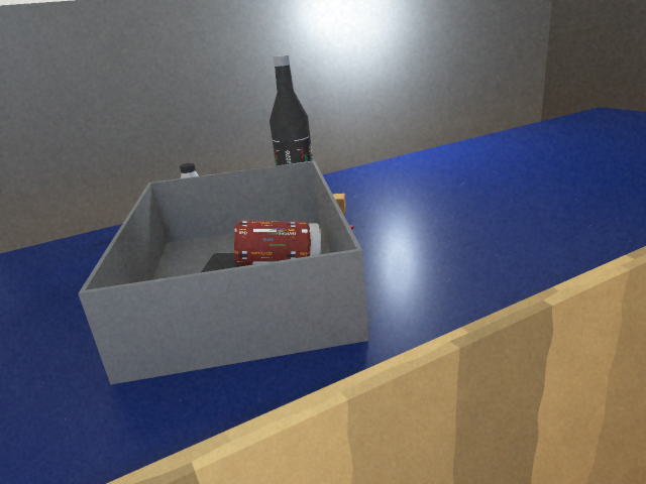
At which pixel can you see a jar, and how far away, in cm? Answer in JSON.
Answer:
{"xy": [275, 241], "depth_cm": 66.6}

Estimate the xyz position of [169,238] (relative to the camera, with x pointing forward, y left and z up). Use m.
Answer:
(0.899, 0.288, 0.007)

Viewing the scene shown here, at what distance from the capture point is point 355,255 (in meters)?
0.524

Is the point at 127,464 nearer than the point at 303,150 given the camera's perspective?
Yes

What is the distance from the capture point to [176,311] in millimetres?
519

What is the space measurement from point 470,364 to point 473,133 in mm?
1494

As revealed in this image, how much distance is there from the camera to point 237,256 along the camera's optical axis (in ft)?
2.182

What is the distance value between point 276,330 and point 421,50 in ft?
4.087

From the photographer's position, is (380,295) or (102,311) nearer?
(102,311)

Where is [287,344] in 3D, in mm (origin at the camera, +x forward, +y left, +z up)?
(558, 42, -119)

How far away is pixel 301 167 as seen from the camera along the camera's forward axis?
2.893 feet

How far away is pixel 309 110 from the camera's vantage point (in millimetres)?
1401

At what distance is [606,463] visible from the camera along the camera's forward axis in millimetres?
566

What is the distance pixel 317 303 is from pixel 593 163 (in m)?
0.864

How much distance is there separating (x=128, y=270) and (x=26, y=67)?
702 millimetres

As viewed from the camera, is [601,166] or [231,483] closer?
[231,483]

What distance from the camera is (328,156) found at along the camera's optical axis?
1.481 meters

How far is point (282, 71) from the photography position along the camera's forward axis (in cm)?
88.7
